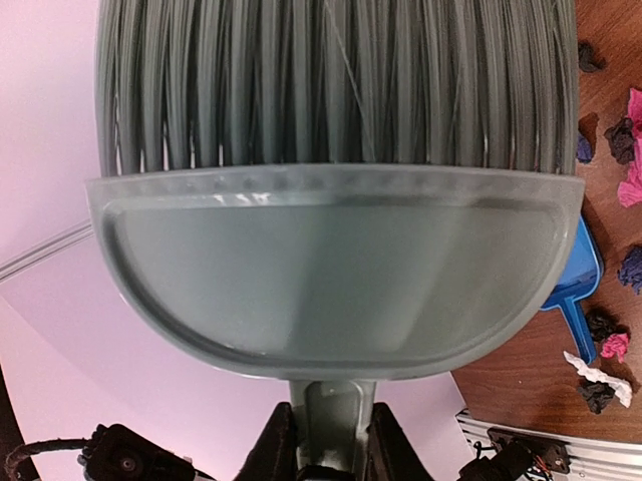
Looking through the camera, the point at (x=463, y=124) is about 6 centimetres away.
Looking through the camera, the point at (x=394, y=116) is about 6 centimetres away.
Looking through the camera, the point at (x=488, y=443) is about 56 centimetres away.
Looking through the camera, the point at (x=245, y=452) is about 56 centimetres away.
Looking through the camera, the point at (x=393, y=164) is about 6 centimetres away.
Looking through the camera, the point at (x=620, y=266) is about 24 centimetres away.
